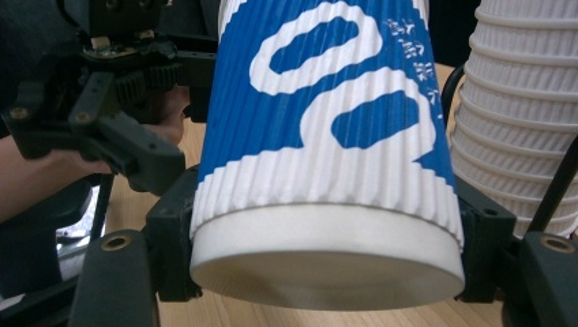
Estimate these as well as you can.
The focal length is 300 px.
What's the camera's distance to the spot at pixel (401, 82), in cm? Approximately 6.1 cm
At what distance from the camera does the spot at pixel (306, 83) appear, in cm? Approximately 6.0 cm
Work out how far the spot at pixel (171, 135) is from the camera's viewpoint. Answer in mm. Approximately 189 mm
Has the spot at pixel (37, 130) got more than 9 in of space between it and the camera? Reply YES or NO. NO
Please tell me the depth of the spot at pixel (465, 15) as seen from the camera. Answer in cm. Approximately 119.9 cm
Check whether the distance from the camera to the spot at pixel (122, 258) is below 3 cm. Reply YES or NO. NO
